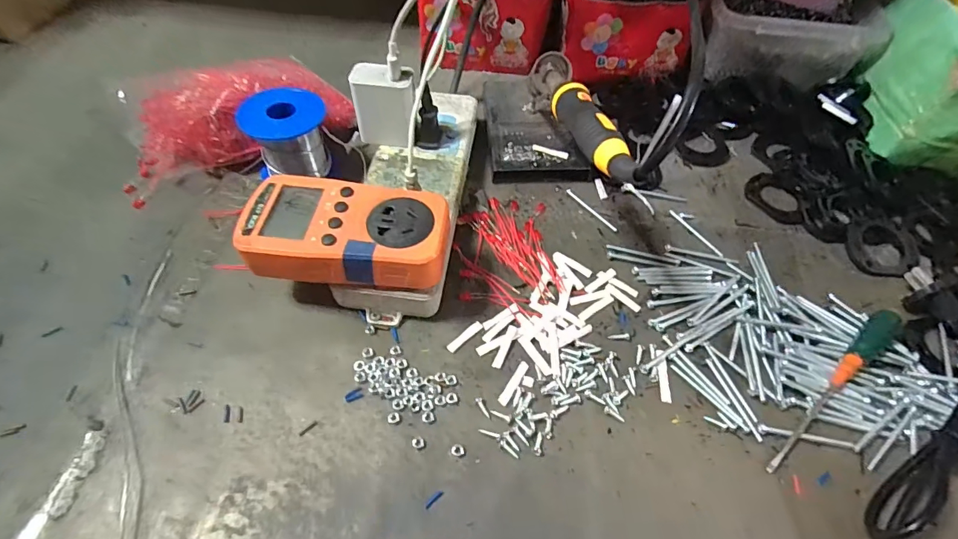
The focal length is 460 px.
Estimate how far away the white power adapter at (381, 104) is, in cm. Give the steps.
Edge pixels: (381, 64), (381, 145)
True size across the view ≈ 6.5 cm
Size in the image = 145 - 64 = 81 px
Distance from the camera = focal length × true size / size in the image = 460 × 6.5 / 81 = 36.9 cm
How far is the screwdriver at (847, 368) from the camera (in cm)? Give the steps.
Edge pixels: (895, 311), (769, 472)
True size across the view ≈ 13.1 cm
Size in the image = √((895 - 769)² + (472 - 311)²) = 204 px
Distance from the camera = focal length × true size / size in the image = 460 × 13.1 / 204 = 29.5 cm
